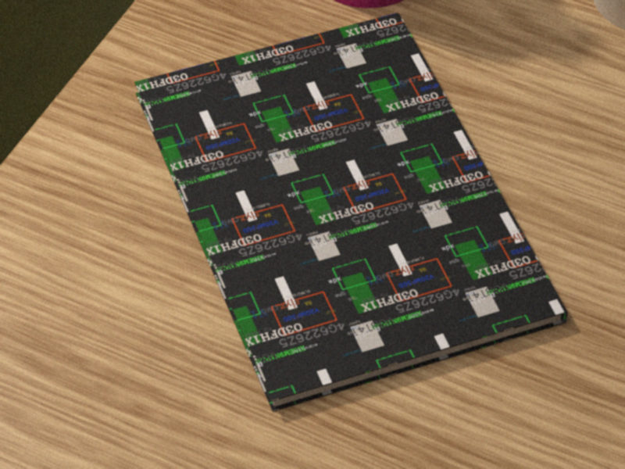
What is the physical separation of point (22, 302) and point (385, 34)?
0.809ft

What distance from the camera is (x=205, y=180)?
40.14 inches

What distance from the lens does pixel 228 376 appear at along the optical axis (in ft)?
3.129

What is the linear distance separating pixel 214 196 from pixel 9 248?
103mm

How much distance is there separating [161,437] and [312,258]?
0.119 meters

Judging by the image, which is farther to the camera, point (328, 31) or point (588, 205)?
point (328, 31)

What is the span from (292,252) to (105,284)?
91 millimetres

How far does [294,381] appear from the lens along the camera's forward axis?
37.01 inches

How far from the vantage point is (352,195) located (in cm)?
101.2

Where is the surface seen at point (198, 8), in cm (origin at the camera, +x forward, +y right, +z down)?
(111.1, -6.1, -12.2)

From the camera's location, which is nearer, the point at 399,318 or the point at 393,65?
the point at 399,318

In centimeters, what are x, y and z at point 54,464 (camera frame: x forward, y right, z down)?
(92.3, -11.6, 10.3)

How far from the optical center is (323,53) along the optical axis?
1076mm

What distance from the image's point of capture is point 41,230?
1012 mm

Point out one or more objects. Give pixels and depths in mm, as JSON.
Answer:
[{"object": "book", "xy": [344, 210], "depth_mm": 1006}]

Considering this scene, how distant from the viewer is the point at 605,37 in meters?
1.095

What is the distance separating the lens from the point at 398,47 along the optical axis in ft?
3.537

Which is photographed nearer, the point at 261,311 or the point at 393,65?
the point at 261,311
